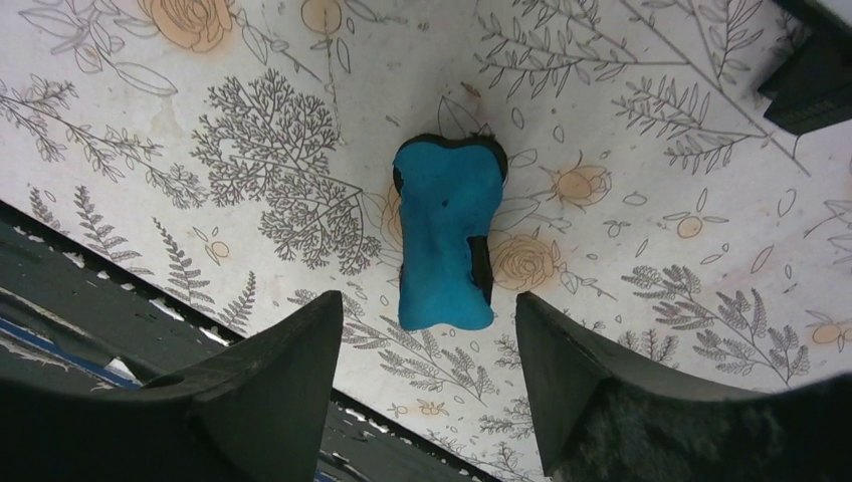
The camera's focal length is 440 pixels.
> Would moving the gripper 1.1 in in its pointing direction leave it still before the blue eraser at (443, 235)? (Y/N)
N
